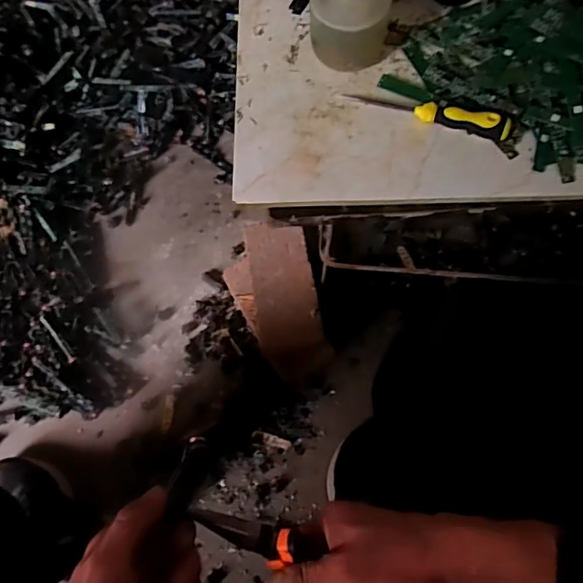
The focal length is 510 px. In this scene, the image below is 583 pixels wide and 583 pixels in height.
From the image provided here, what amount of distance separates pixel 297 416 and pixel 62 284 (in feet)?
1.455

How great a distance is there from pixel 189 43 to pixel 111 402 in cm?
70.6

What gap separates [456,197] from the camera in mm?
453

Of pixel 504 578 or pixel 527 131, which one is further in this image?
pixel 527 131

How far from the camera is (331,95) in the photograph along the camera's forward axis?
494 millimetres

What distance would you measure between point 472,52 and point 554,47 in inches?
2.84

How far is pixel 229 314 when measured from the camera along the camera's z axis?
85.4 centimetres

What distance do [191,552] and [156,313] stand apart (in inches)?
22.46

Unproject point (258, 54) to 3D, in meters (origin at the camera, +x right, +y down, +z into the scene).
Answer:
(-0.032, -0.233, 0.505)

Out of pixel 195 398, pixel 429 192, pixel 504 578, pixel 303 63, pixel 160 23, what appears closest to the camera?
pixel 504 578

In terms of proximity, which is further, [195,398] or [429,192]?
[195,398]

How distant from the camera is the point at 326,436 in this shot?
2.582ft

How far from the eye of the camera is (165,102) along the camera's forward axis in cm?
94.7

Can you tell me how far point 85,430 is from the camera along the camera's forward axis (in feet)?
2.585

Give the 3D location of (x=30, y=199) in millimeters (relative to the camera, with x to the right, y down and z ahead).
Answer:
(-442, -157, 871)

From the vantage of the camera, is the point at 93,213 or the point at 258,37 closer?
the point at 258,37

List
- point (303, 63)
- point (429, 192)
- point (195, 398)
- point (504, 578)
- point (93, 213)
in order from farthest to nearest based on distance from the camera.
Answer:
point (93, 213), point (195, 398), point (303, 63), point (429, 192), point (504, 578)

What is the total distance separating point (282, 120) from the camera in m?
0.480

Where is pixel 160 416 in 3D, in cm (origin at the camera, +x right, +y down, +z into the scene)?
(-20.3, 19.3, 79.5)

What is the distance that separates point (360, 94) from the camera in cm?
49.3

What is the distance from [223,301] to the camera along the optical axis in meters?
0.866

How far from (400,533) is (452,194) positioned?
284 millimetres

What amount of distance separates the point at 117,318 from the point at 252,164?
499 mm
